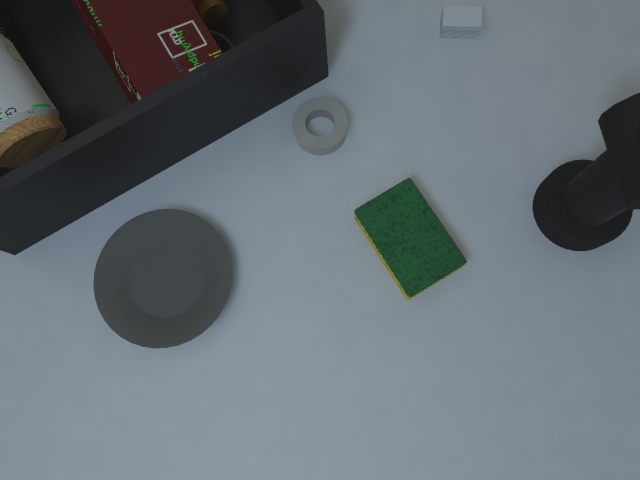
Q1. Give your best guess for how wide the sponge near 409,238 is.
A1. about 7.1 cm

Q2. If I'm looking through this camera, how far away is the roll of tape?
A2. about 61.8 cm

Q3. How long is the sponge near 409,238 at its longest point?
A3. about 10.5 cm

Q4. Can you tell whether the plate near 163,278 is broader than 20 cm?
A4. no

Q5. Work out how far the sponge near 409,238 is from the camera's viewpoint.
A5. about 56.8 cm

Q6. Find the distance between the plate near 163,278 and the camera.
A6. about 59.6 cm

